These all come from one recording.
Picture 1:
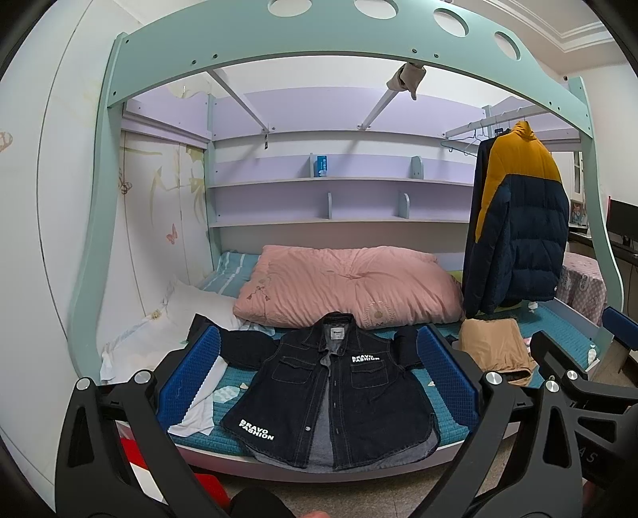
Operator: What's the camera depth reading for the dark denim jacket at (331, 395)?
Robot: 66.7 cm
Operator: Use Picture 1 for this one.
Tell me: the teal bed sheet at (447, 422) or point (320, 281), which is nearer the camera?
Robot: The teal bed sheet at (447, 422)
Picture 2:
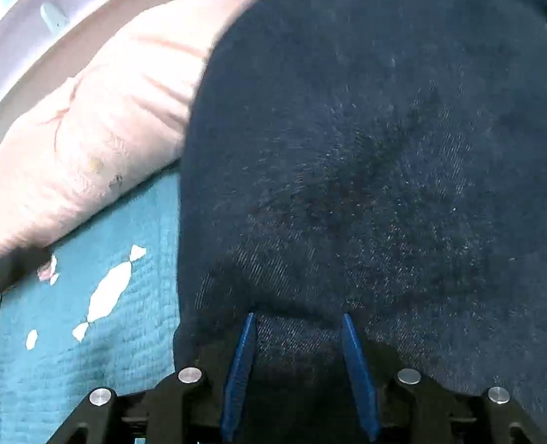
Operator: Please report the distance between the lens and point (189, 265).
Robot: 13.5 cm
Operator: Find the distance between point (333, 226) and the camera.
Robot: 12.1 cm
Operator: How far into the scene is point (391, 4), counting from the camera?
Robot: 13.1 cm
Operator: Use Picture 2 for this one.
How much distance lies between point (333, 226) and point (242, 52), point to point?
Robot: 11.6 cm
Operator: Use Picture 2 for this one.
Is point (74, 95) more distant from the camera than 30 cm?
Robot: Yes
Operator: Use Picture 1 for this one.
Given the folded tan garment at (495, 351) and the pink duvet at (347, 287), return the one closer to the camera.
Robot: The folded tan garment
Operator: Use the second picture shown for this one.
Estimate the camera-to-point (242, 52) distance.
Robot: 15.8 cm
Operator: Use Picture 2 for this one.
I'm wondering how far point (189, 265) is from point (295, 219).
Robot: 5.3 cm
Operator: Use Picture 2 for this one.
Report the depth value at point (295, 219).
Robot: 12.1 cm
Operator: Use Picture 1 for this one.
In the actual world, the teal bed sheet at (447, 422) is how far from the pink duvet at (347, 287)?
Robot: 66.5 cm
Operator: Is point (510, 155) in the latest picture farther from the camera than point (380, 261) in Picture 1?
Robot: No
